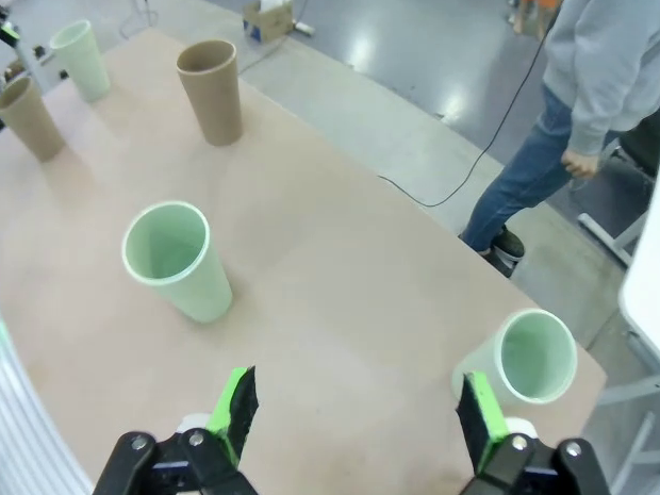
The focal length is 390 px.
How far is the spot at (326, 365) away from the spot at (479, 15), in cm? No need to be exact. about 309 cm
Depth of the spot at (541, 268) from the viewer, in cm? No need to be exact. about 148 cm
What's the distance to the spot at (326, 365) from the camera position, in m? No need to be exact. about 0.44 m
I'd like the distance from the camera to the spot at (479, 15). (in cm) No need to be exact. about 248 cm
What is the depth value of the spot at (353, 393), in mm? about 429 mm
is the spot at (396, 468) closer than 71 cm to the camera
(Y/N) Y
